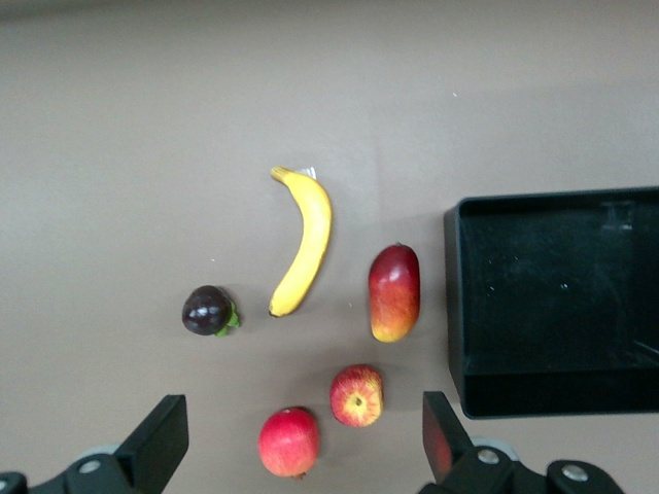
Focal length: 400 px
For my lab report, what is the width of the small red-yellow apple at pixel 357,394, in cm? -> 6.4 centimeters
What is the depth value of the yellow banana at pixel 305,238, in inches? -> 19.3 inches
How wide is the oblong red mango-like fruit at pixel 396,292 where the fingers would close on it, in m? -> 0.061 meters
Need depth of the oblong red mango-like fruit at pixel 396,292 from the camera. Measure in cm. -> 46.8 centimeters
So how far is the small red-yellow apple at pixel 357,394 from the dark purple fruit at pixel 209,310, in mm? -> 204 millimeters
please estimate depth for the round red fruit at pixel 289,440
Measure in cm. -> 48.2 centimeters
